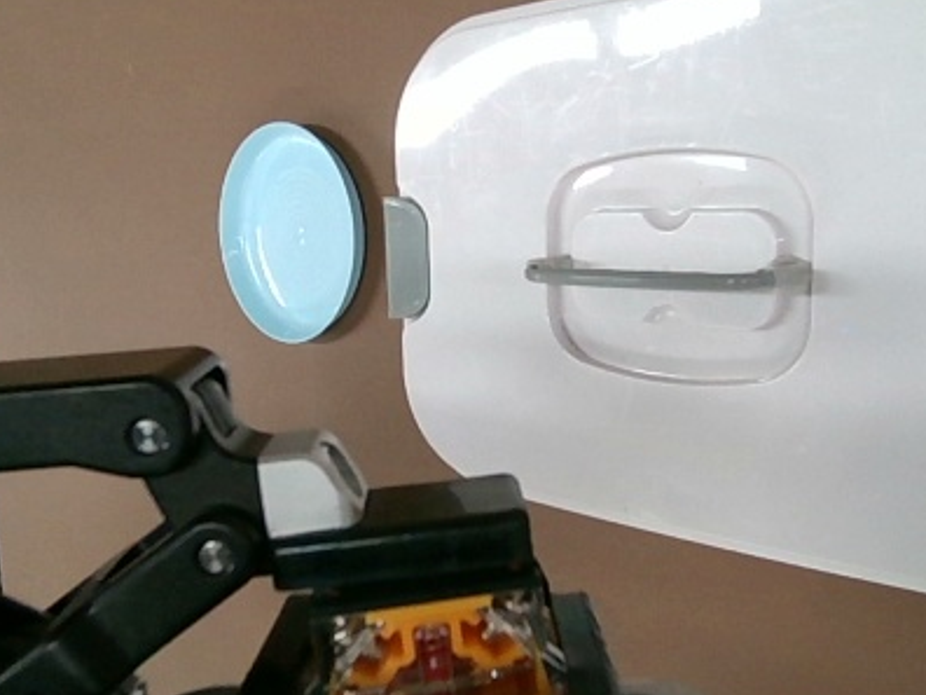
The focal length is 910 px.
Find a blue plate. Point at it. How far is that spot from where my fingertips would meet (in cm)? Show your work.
Where the fingertips would meet: pixel (439, 640), depth ≈ 16.4 cm
Blue plate: pixel (288, 207), depth ≈ 77.2 cm
Ahead = object depth − fingertip depth = 77.2 − 16.4 = 60.8 cm
Right of the fingertips ≈ -16.8 cm
Down from the fingertips ≈ -14.8 cm
Straight-line distance = √(ahead² + right² + down²) = √(60.8² + (-16.8)² + (-14.8)²) = 64.8 cm
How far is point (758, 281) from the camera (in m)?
0.361
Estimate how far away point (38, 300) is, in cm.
112.8
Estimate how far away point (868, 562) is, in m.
0.348
